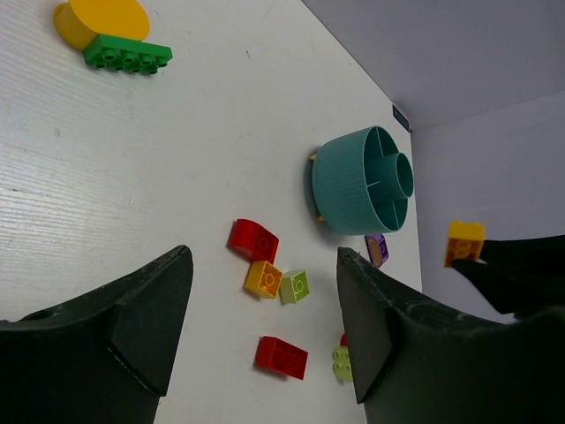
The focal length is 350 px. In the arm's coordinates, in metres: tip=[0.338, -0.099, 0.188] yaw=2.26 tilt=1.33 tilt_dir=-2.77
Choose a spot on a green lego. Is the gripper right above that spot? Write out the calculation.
Green lego: pixel (116, 53)
Going straight down, the gripper lands at: (86, 279)
Gap right in the picture ≈ -0.018 m, ignoring height (the point only appears right of the landing spot because of the viewpoint)
Gap up in the picture ≈ 0.172 m
Picture right, in the arm's axes = (cos(yaw), sin(yaw)) = (cos(2.26), sin(2.26)) = (-0.636, 0.772)
Picture up, in the arm's axes = (-sin(yaw), cos(yaw)) = (-0.772, -0.636)
Move = gap right · picture right + gap up · picture up = -0.018 · (-0.636, 0.772) + 0.172 · (-0.772, -0.636) = (-0.121, -0.123) m
New position = tip + move = (0.338, -0.099) + (-0.121, -0.123) = (0.217, -0.222) m
Distance to move = √((-0.121)² + (-0.123)²) = 0.173 m
Lined up (within 0.02 m)? 0.173 ≥ 0.02, so no
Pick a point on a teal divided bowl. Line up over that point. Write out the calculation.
Teal divided bowl: pixel (362, 176)
Going straight down, the gripper lands at: (86, 279)
Gap right in the picture ≈ 0.255 m
Gap up in the picture ≈ 0.138 m
Picture right, in the arm's axes = (cos(yaw), sin(yaw)) = (cos(2.26), sin(2.26)) = (-0.636, 0.772)
Picture up, in the arm's axes = (-sin(yaw), cos(yaw)) = (-0.772, -0.636)
Move = gap right · picture right + gap up · picture up = 0.255 · (-0.636, 0.772) + 0.138 · (-0.772, -0.636) = (-0.269, 0.109) m
New position = tip + move = (0.338, -0.099) + (-0.269, 0.109) = (0.069, 0.010) m
Distance to move = √((-0.269)² + 0.109²) = 0.290 m
Lined up before the move (within 0.02 m)? 0.290 ≥ 0.02, so no
